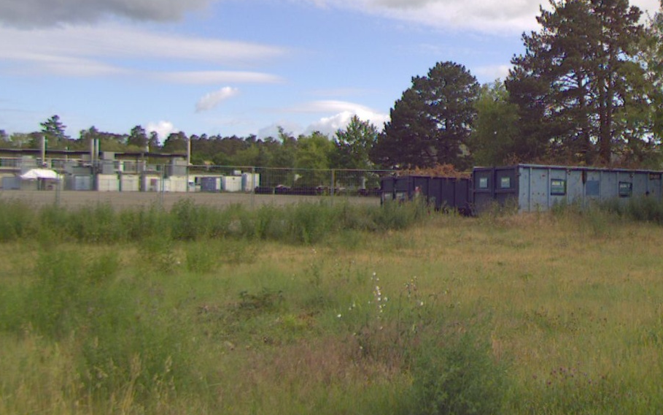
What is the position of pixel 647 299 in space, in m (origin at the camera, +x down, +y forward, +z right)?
(1.10, 8.35, 3.86)

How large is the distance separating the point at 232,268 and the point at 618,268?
6.32 metres

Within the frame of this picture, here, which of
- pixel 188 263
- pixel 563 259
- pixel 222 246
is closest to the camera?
pixel 188 263

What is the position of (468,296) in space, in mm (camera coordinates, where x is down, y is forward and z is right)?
(1008, 8387, 1622)

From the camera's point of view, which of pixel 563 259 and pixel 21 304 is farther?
pixel 563 259

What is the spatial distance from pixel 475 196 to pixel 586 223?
3081 mm

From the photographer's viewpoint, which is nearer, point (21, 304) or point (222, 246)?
point (21, 304)

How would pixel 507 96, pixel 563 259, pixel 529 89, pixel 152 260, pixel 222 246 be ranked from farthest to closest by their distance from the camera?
1. pixel 507 96
2. pixel 529 89
3. pixel 222 246
4. pixel 563 259
5. pixel 152 260

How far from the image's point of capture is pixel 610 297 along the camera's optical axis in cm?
861

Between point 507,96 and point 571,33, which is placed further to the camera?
point 507,96

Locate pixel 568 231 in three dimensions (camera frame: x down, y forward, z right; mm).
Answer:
(575, 16885, 5768)

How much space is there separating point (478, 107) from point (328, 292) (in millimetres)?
69498

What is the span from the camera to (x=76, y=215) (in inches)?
603

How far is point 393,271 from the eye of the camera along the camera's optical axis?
1073cm

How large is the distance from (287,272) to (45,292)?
338 cm

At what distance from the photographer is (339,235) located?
47.1 ft

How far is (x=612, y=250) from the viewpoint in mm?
13301

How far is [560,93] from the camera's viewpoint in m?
58.2

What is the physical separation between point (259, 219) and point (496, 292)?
7.95 meters

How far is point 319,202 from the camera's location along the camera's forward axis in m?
17.7

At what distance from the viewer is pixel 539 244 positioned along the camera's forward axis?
49.1 ft

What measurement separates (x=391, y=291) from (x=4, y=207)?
11057 millimetres

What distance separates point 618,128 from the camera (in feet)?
189
